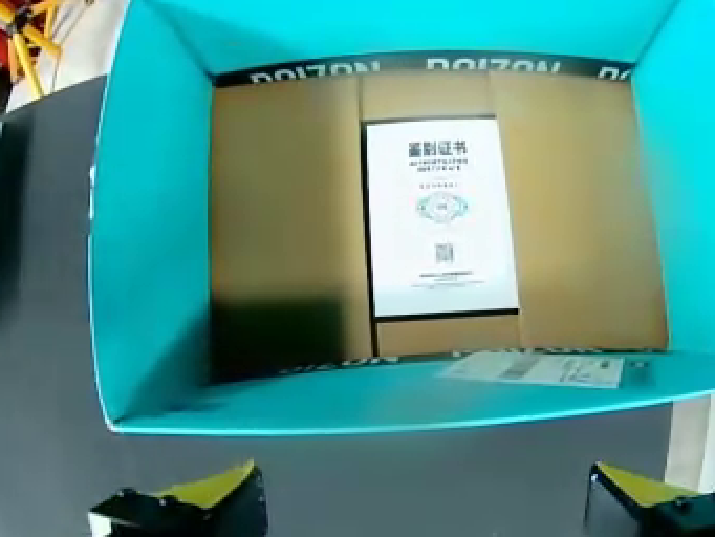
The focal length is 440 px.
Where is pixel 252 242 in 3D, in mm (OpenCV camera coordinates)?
(-88, -23, 363)

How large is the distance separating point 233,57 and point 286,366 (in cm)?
26.4

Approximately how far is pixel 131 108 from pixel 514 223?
0.298 m

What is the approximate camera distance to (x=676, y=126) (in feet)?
0.859

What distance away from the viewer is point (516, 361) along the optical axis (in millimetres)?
281

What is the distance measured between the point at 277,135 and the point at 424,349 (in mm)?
220

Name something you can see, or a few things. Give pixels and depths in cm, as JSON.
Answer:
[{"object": "paper label", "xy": [437, 206], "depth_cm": 34.5}]

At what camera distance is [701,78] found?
0.710 ft

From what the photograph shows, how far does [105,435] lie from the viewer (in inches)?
14.86

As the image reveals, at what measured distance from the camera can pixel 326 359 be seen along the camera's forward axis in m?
0.345

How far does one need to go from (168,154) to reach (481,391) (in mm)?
274

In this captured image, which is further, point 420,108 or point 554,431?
point 420,108

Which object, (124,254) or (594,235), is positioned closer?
(124,254)

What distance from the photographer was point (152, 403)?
0.826 feet

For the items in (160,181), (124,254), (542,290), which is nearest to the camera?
(124,254)

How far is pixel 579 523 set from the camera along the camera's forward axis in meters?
0.303

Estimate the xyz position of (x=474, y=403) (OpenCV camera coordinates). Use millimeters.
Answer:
(56, 65, 198)

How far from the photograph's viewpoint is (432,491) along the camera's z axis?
32.7 centimetres
